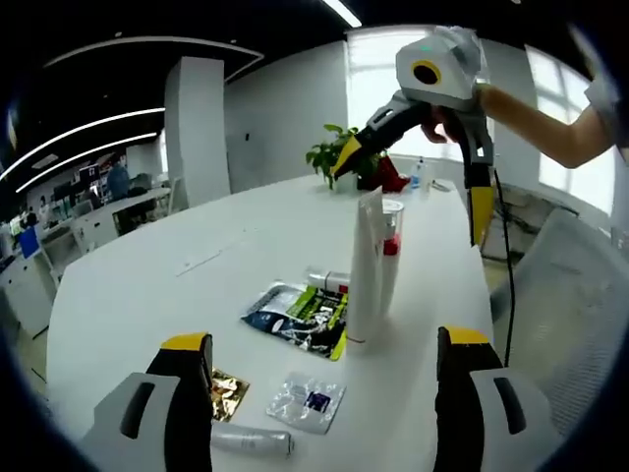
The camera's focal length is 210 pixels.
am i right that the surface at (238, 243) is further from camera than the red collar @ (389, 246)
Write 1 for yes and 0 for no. 1
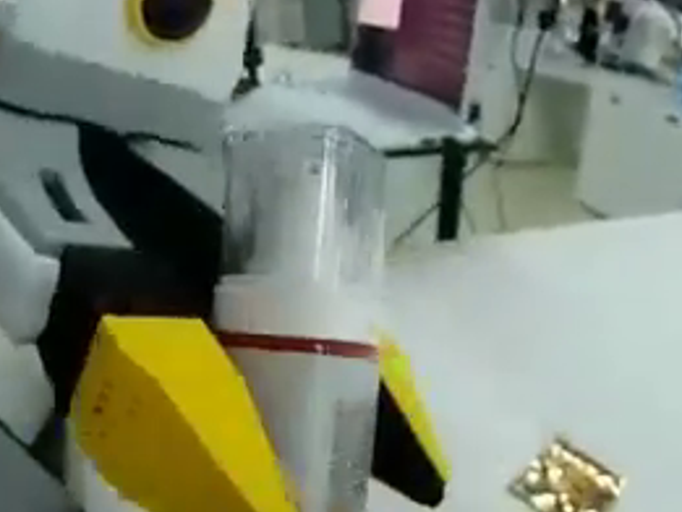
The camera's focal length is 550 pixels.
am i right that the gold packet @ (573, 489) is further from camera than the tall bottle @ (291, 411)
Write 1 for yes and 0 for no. 1
